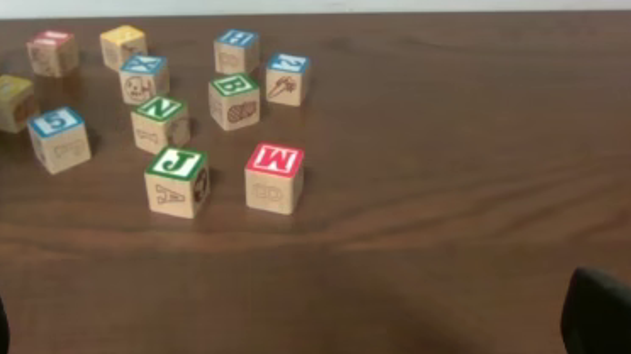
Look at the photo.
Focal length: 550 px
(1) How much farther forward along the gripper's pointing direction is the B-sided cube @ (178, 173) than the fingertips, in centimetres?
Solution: About 21.4 centimetres, forward only.
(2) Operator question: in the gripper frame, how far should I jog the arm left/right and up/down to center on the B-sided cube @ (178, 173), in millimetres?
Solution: Shift 57 millimetres to the left and 90 millimetres down.
